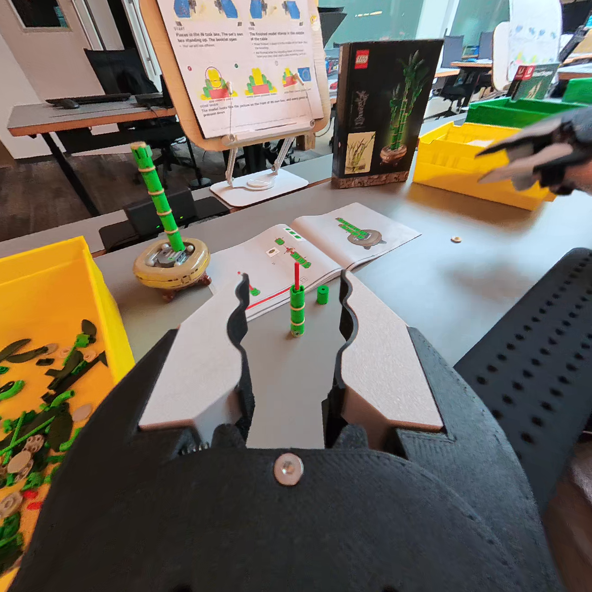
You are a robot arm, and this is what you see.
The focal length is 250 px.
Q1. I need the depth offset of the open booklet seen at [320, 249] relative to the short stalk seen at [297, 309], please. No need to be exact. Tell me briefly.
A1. By about 17 centimeters.

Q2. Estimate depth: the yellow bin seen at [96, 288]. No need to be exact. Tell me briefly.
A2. Approximately 23 centimeters.

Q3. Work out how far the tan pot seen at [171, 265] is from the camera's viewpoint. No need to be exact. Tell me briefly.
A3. Depth: 34 centimeters.

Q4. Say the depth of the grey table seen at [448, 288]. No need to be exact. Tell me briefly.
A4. About 37 centimeters from the camera.

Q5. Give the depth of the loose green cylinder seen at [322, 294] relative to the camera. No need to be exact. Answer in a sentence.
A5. I'd estimate 34 centimeters.

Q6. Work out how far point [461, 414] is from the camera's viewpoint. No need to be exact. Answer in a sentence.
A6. I'd say 6 centimeters.

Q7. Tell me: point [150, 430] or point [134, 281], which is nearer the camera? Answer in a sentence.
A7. Point [150, 430] is closest.

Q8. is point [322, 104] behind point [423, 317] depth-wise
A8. yes

